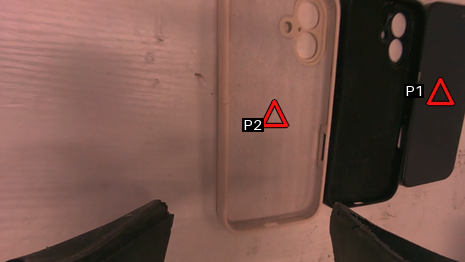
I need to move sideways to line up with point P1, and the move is 15 cm right.
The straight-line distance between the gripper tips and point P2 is 7 cm.
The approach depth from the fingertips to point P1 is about 13 cm.
